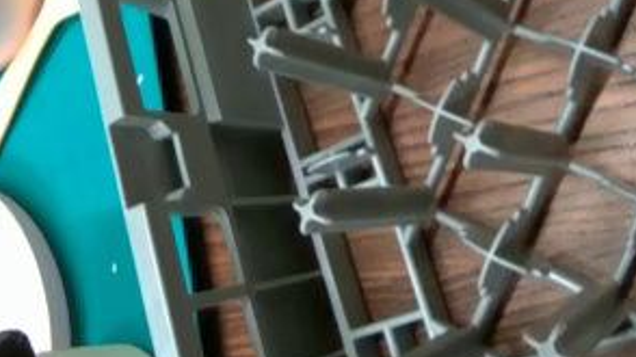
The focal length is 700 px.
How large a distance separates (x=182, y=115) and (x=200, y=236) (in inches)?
3.98

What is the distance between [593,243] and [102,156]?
0.252 m

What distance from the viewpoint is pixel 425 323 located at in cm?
26.3

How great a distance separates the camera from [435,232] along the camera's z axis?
0.277 metres

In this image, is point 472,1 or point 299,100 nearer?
point 472,1

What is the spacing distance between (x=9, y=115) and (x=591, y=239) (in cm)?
32.2

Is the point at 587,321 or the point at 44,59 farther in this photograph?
the point at 44,59

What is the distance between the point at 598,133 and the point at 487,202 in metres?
0.049

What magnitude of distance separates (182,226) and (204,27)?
98 mm

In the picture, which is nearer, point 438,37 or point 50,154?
point 438,37

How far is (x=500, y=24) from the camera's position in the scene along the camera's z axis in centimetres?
23.9

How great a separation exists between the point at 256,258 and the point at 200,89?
6.7cm

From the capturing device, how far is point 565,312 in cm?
17.8

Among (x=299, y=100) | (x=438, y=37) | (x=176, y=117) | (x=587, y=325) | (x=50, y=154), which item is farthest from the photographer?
(x=50, y=154)

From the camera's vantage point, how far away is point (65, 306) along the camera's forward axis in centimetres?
38.2

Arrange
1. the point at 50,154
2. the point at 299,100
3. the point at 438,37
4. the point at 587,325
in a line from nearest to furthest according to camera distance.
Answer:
1. the point at 587,325
2. the point at 438,37
3. the point at 299,100
4. the point at 50,154

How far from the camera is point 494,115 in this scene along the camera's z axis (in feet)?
0.870

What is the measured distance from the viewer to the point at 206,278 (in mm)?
338

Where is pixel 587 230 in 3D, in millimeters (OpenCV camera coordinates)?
(96, 18, 246)

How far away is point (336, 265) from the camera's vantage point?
0.287 m

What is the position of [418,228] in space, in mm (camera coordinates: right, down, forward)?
(40, 19, 275)

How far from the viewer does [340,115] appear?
30.2cm

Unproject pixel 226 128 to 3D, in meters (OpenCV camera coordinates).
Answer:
(-0.034, -0.019, 0.270)
